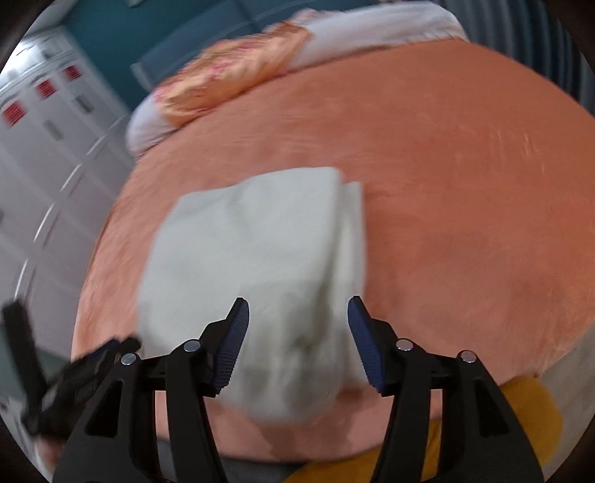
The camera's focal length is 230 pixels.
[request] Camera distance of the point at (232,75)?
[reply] 69.9 cm.
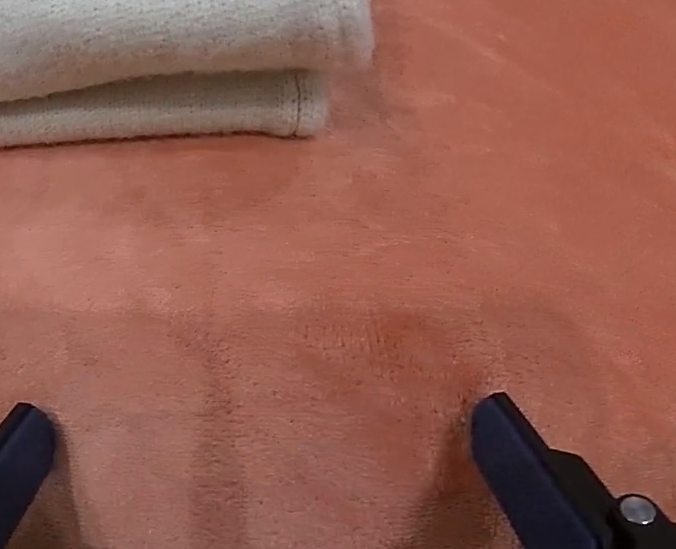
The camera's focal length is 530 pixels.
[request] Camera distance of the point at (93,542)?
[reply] 9.0 cm.
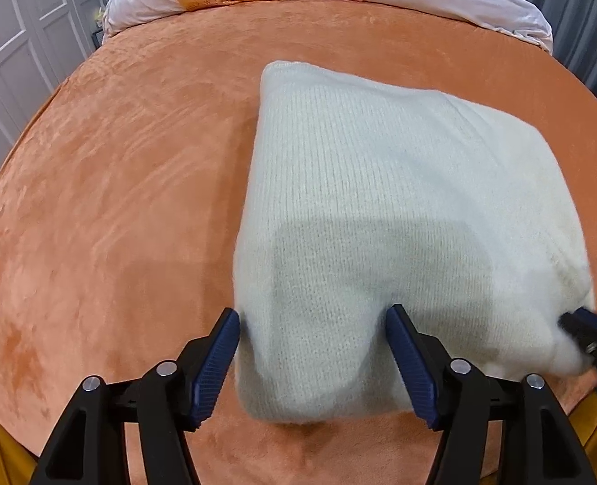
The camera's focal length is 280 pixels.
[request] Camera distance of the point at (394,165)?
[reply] 13.7 cm.
